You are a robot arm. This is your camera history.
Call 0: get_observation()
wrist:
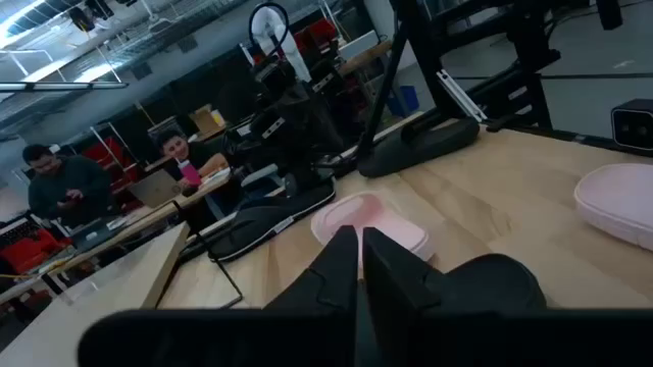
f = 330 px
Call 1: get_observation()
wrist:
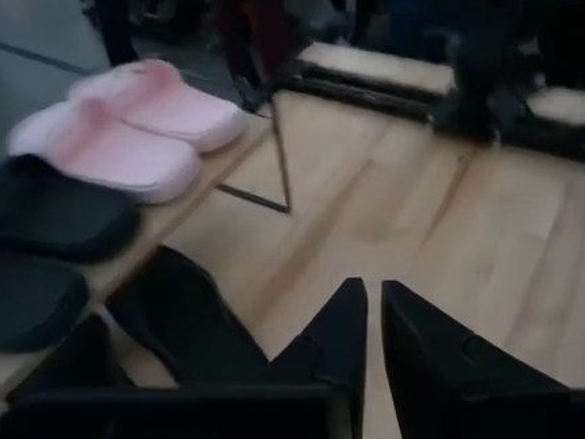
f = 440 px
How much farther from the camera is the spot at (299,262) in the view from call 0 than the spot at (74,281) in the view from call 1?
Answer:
15.5 centimetres
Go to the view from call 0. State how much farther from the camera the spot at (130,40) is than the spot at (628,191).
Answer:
approx. 412.0 centimetres
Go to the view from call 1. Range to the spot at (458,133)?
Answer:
approx. 68.6 centimetres
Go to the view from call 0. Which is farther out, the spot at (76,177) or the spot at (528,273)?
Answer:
the spot at (76,177)
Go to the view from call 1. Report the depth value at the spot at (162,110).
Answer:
approx. 52.5 centimetres
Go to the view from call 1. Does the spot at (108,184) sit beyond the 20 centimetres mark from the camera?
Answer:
yep
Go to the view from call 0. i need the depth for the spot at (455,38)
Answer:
approx. 75.4 centimetres
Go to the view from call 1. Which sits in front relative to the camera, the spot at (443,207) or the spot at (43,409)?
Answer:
the spot at (43,409)
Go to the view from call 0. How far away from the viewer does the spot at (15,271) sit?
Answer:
approx. 268.3 centimetres
